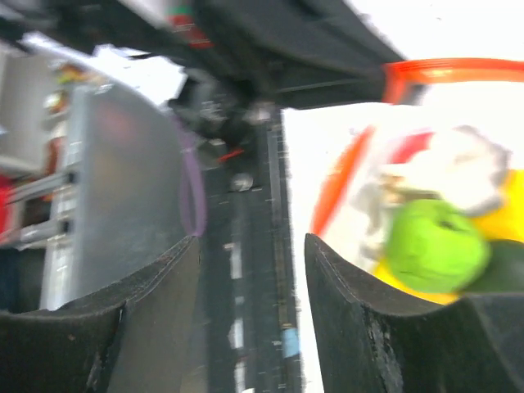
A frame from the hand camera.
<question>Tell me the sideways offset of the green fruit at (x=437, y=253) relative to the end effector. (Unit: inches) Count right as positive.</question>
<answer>+4.9</answer>
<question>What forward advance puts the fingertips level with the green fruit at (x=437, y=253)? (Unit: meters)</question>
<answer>0.029</answer>
